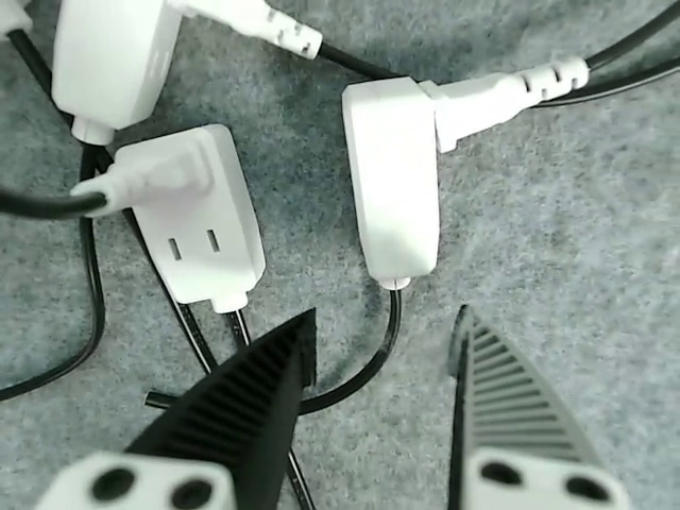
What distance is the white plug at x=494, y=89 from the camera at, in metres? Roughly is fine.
Somewhere near 0.11 m.
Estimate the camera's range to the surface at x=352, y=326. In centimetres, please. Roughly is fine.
Roughly 16 cm.
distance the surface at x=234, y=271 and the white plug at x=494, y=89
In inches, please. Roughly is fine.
Around 3 in.
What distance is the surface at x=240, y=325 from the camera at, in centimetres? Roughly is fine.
16 cm.
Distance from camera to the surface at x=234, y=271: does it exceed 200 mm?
no
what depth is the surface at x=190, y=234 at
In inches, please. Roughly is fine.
About 5 in.
